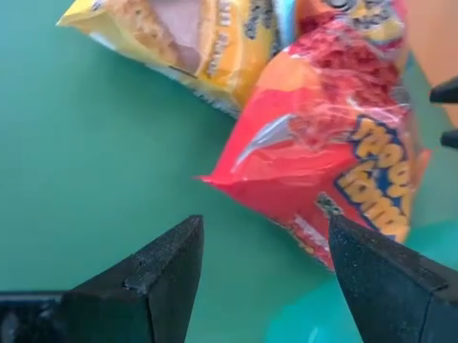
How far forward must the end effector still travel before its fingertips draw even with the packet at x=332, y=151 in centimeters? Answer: 4.0 cm
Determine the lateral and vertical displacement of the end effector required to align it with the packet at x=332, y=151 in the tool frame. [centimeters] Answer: right by 3.2 cm, up by 1.7 cm
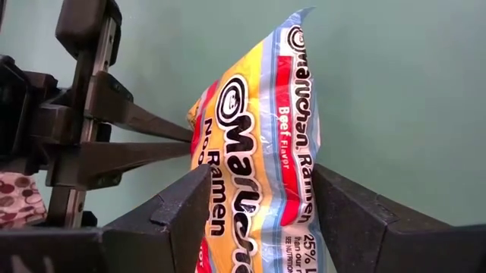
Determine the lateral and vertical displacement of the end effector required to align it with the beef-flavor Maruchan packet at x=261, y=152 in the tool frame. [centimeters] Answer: left by 0.3 cm, up by 1.5 cm
